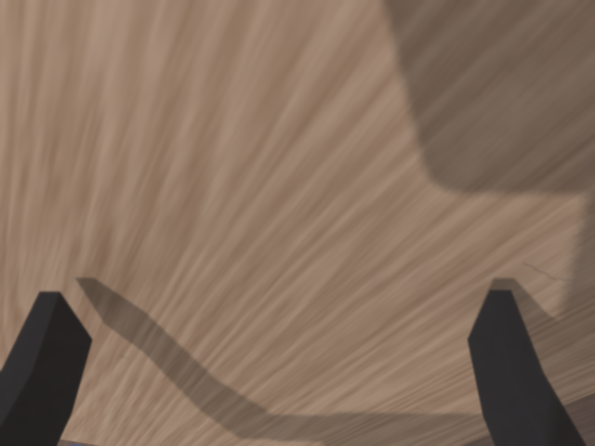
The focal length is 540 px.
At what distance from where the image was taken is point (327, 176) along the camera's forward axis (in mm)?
106

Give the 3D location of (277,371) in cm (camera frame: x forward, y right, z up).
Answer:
(17.8, -0.7, -4.9)

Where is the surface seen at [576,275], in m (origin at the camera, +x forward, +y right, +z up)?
(0.130, 0.067, -0.013)

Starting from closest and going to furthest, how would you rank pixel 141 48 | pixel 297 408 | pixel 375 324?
pixel 141 48 → pixel 375 324 → pixel 297 408

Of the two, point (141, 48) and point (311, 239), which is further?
point (311, 239)

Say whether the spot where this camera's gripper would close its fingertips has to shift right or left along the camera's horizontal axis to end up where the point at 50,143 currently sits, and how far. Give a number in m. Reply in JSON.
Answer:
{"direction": "left", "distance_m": 0.040}

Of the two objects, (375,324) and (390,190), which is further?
(375,324)

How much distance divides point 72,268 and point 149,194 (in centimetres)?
3.7

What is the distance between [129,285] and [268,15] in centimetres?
8.5

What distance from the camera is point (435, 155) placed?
0.331ft

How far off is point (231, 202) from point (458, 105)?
48mm

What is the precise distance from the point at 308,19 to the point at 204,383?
0.141 m

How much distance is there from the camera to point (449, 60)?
0.085 metres

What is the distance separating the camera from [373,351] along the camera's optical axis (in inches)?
6.49

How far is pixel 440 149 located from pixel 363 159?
0.046 feet

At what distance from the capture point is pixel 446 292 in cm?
13.8

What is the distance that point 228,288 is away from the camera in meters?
0.139

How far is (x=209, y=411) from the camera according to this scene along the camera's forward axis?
0.684 ft

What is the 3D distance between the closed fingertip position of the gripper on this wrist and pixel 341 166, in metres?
0.047

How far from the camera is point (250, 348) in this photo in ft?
0.544

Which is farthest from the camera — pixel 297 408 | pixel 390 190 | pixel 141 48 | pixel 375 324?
pixel 297 408

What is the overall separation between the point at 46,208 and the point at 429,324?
10.2 cm

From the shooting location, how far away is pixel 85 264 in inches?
5.21

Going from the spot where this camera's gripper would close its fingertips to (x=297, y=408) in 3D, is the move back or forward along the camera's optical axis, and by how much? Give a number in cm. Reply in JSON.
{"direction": "forward", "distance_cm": 7.0}

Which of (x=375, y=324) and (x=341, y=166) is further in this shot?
(x=375, y=324)

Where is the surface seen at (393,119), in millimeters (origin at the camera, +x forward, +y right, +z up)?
(94, 17, 18)

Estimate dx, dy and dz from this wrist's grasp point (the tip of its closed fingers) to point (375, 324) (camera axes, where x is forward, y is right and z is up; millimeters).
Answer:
(18, 27, -5)
